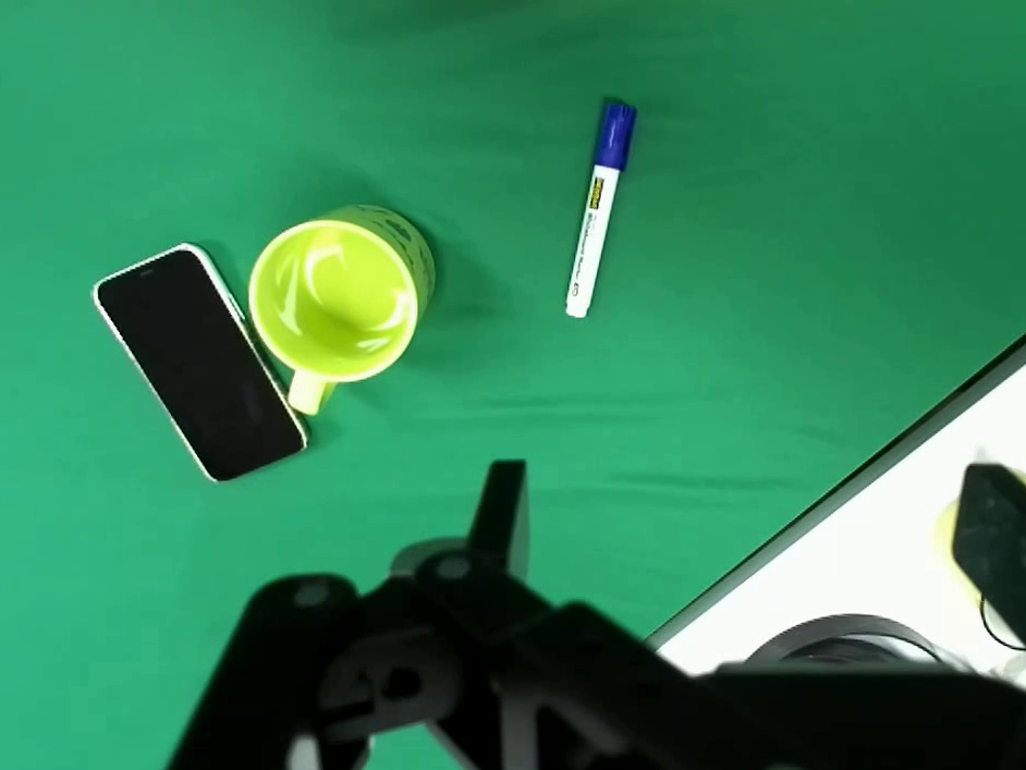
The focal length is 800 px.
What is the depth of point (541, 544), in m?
0.58
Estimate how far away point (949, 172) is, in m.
0.52
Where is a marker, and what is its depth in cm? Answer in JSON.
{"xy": [620, 115], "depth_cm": 47.8}
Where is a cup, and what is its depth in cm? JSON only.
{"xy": [344, 270], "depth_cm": 48.5}
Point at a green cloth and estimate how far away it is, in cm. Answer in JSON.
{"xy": [911, 159], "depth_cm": 51.6}
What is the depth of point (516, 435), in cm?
55.2
